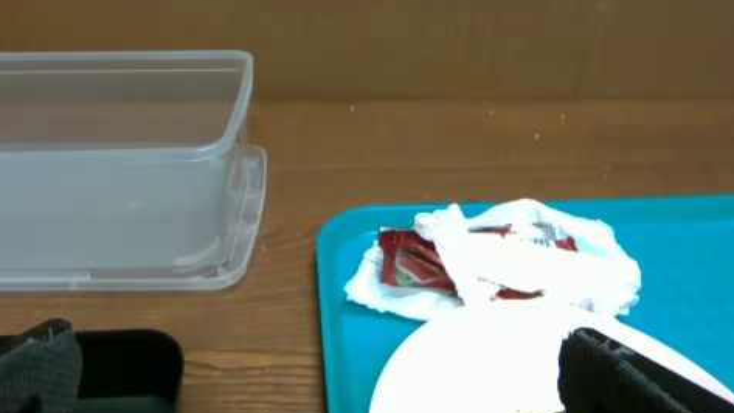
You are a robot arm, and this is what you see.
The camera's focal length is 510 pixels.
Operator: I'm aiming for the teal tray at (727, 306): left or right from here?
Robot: right
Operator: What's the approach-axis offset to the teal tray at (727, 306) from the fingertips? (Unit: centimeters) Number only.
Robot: 18.0
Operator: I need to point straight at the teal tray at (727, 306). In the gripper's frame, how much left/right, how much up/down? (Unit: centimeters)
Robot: right by 26.1, down by 14.9
